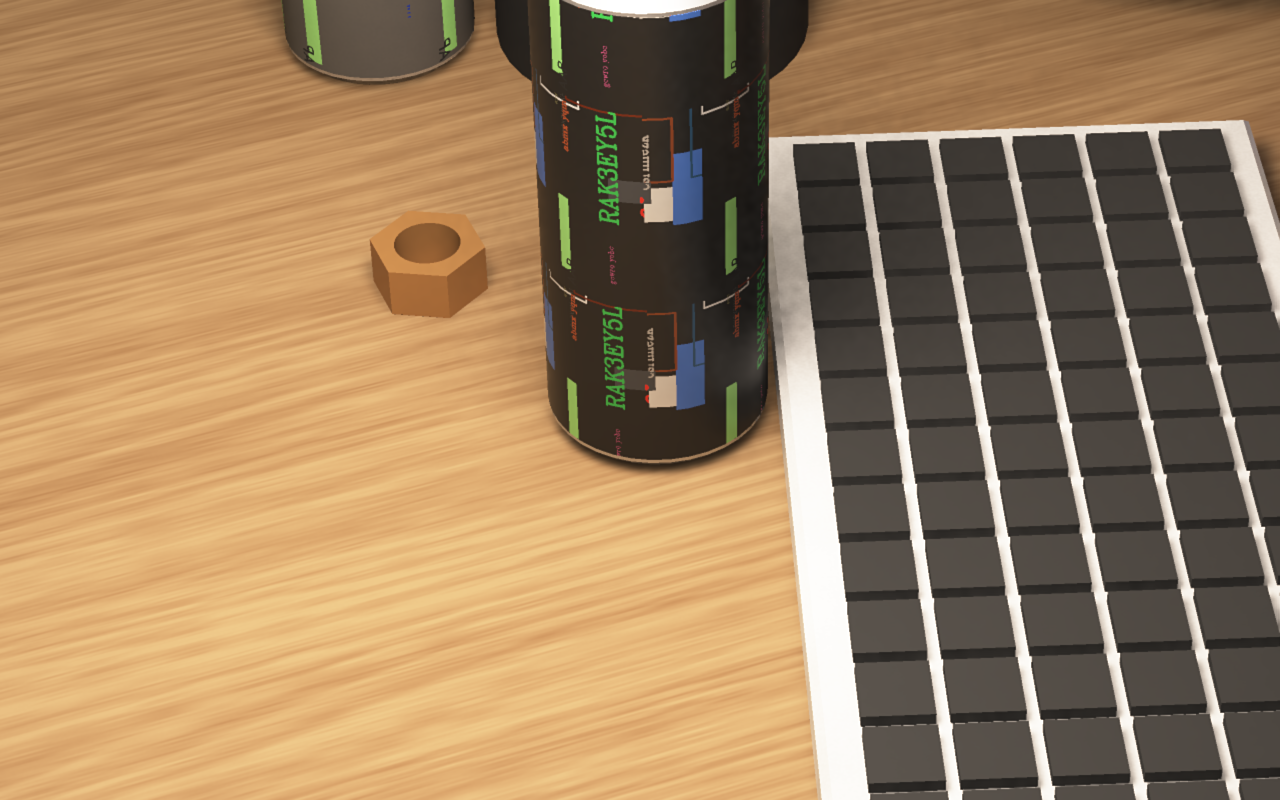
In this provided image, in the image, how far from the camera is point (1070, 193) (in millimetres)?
817

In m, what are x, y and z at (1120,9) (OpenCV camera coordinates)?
(0.136, -0.110, 0.911)

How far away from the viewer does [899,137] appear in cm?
84.2

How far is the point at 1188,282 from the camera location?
79.3 cm

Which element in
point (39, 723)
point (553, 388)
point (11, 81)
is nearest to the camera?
point (39, 723)

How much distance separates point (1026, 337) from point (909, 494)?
0.200 feet

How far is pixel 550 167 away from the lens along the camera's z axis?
72.1 cm

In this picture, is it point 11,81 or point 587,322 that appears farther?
point 11,81

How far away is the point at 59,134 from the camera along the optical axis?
876 mm

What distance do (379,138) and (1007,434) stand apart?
0.702ft

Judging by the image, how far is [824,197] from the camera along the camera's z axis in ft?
2.684

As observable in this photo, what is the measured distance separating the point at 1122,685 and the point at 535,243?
22.0 centimetres

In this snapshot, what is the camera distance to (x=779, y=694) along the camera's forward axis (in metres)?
0.708

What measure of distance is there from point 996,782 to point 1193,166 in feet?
0.728

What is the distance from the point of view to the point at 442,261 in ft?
2.646

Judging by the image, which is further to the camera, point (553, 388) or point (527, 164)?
point (527, 164)

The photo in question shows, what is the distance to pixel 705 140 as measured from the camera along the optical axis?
70.4 cm

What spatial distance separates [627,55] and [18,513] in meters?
0.189

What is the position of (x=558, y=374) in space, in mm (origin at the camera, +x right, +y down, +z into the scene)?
(-19, -6, 761)

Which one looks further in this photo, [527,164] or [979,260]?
[527,164]

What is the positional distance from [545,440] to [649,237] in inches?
3.02

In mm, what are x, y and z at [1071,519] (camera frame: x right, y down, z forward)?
(97, 27, 724)

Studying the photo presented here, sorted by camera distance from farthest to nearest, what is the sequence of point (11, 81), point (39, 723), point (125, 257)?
1. point (11, 81)
2. point (125, 257)
3. point (39, 723)
